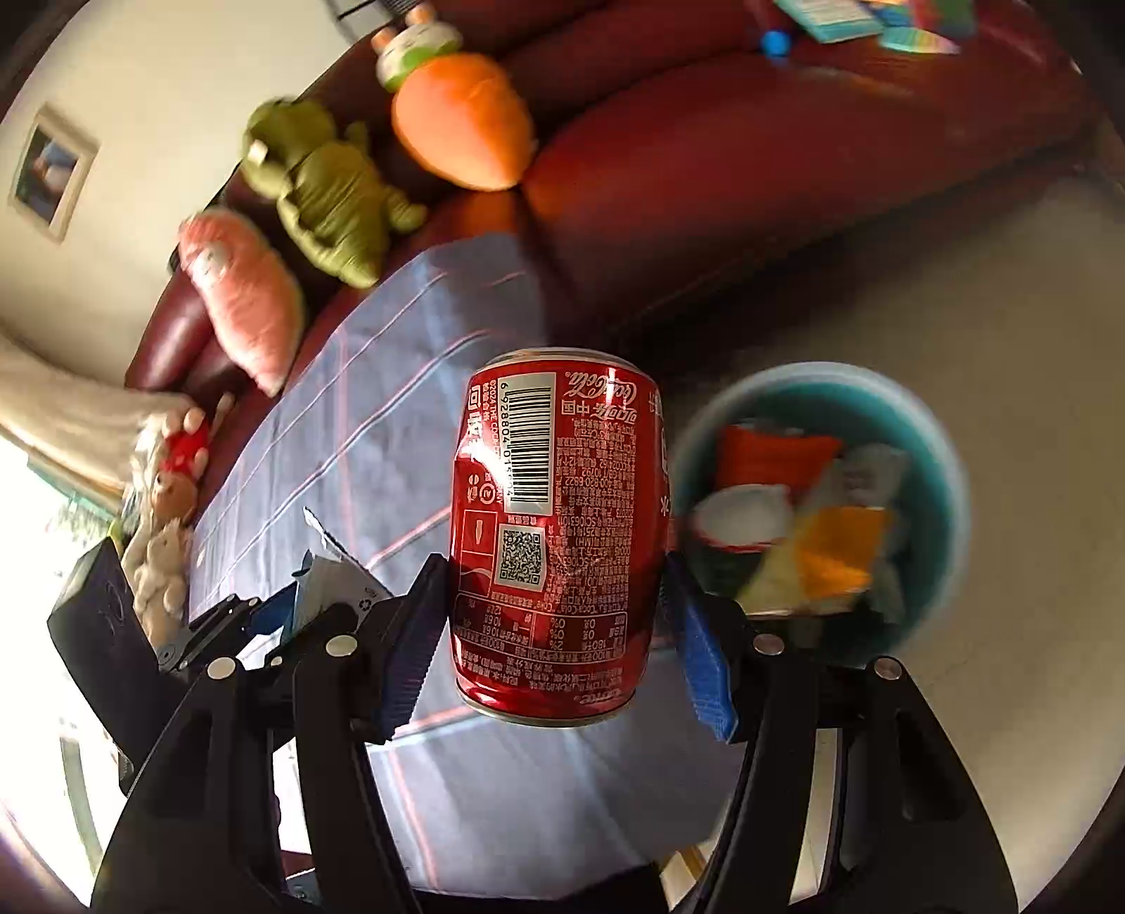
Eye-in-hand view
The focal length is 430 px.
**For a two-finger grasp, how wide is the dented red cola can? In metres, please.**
around 0.057 m

